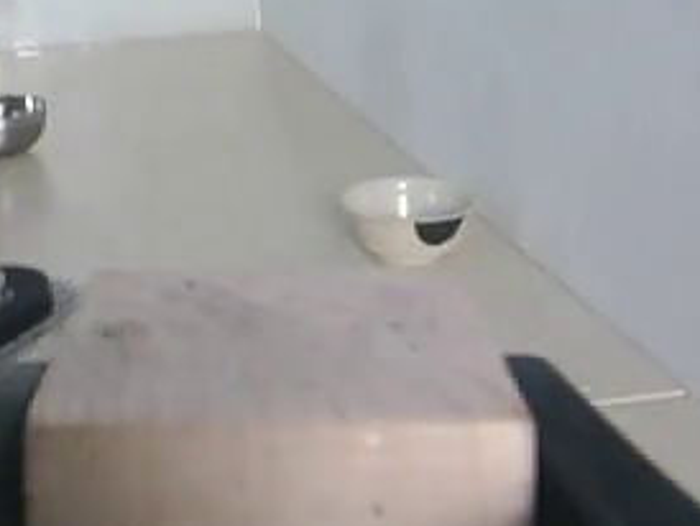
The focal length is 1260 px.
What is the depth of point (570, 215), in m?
1.059
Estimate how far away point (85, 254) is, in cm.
120.3
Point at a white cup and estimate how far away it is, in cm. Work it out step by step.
Position in the image: (410, 215)
Edge pixels: (351, 222), (466, 222)
Size in pixels = 466 − 351 = 115 px
Physical size ≈ 10.6 cm
Distance = focal length × physical size ÷ size in pixels = 1260 × 10.6 ÷ 115 = 116.1 cm
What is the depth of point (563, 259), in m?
1.080
